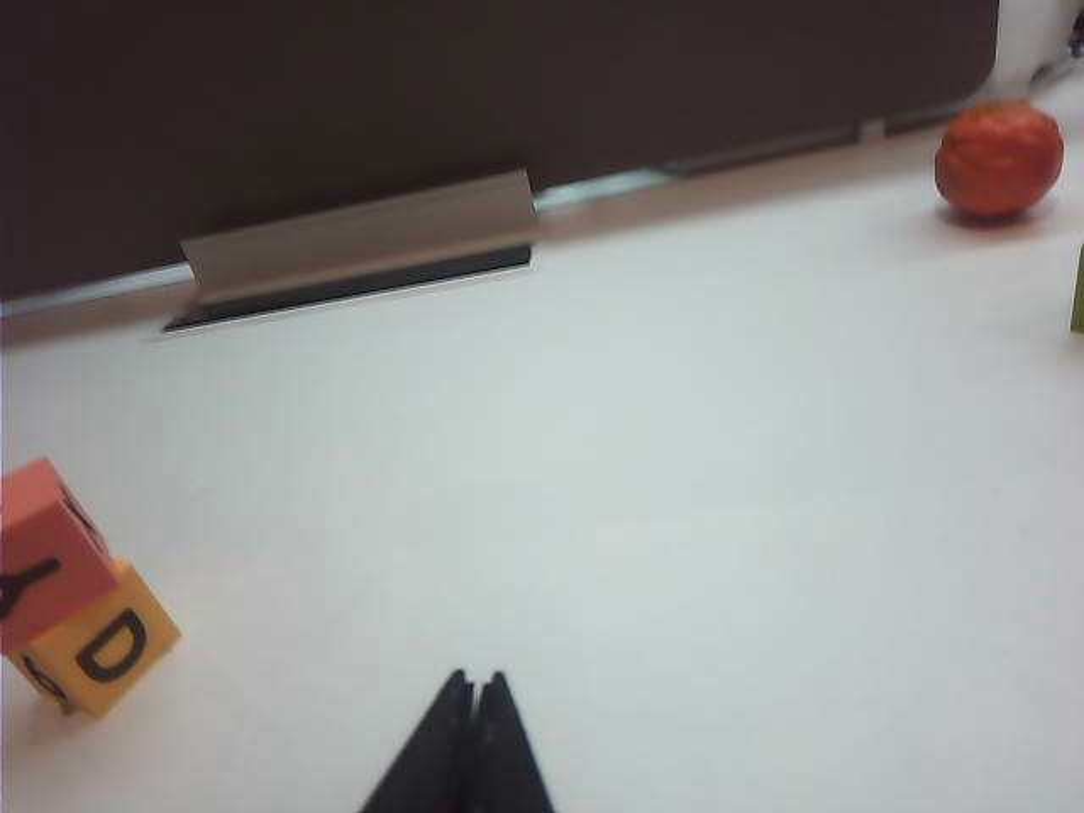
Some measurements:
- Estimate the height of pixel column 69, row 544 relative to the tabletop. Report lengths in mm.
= 81
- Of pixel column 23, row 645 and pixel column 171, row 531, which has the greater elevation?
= pixel column 23, row 645
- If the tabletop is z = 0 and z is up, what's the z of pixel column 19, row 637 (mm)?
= 56
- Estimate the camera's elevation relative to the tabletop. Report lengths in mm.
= 254
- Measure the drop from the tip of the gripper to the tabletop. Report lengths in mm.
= 175
